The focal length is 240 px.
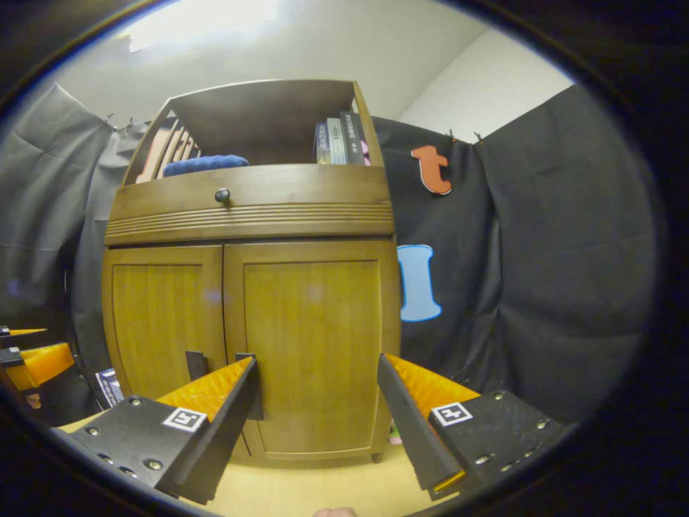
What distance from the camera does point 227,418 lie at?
72 millimetres

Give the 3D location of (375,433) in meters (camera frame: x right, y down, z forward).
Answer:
(0.071, 0.359, 0.302)

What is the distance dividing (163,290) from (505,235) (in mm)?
1191

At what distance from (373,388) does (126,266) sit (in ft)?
1.604

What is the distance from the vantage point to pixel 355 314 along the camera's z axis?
1.088 feet

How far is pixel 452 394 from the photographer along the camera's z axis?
3.61 inches

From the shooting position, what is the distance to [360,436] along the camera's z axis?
0.976 ft

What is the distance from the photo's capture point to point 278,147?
781 millimetres

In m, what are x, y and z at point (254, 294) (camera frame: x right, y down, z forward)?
(-0.130, 0.060, 0.310)

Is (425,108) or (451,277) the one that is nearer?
(451,277)

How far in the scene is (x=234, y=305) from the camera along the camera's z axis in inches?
11.87

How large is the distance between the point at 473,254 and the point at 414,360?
53.2 cm

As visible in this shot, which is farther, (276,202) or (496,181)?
(496,181)

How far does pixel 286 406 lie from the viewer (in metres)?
0.287

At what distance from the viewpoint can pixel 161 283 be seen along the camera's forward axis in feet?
0.921

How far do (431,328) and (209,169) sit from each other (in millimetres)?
871

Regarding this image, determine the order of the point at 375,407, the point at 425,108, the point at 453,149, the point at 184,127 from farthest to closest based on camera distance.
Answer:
the point at 425,108, the point at 453,149, the point at 184,127, the point at 375,407

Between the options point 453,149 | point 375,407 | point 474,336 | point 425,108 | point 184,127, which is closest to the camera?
point 375,407

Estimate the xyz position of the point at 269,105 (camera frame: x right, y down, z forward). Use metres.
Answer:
(-0.221, -0.569, 0.563)

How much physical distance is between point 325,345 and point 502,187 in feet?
3.674

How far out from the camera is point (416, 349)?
2.486 ft

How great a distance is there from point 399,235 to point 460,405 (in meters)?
0.786

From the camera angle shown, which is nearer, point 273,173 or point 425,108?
point 273,173
